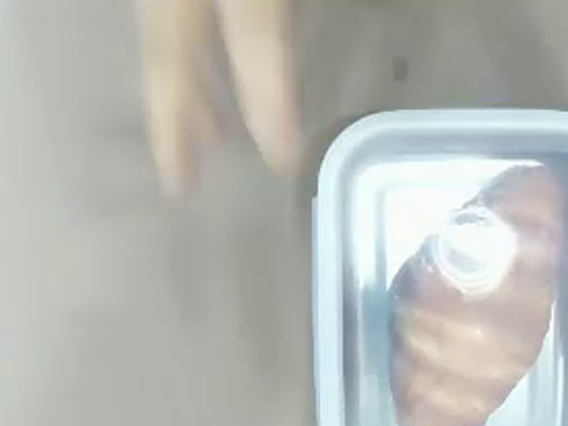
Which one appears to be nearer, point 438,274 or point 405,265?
point 438,274

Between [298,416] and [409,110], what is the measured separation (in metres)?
0.16

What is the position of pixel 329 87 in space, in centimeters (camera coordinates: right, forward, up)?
(2.1, 35.4, 6.0)

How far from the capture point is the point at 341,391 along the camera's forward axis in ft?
1.17

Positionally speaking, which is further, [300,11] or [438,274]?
[300,11]

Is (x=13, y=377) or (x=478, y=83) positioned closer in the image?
(x=478, y=83)

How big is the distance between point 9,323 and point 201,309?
10.4 centimetres

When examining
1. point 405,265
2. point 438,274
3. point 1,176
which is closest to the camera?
point 438,274

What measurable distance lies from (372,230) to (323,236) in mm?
24

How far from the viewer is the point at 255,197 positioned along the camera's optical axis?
35.9 cm

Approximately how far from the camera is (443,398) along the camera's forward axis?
12.35 inches

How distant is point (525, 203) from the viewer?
1.037 feet

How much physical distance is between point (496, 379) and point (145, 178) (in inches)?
7.50

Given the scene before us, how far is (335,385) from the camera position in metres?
0.36

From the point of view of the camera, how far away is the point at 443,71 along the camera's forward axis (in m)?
0.35

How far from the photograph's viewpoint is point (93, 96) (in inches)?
14.34

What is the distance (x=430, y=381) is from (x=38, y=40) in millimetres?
255

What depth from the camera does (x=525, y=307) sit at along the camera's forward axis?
31.0 cm

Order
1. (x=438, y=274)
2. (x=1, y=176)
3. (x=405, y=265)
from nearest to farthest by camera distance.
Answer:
(x=438, y=274) < (x=405, y=265) < (x=1, y=176)

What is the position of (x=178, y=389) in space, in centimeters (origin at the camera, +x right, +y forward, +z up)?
(-5.4, 36.6, -8.8)

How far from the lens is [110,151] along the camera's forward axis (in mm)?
364

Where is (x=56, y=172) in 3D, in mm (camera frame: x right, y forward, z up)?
(-115, 367, 22)

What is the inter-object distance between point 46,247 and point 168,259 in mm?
65
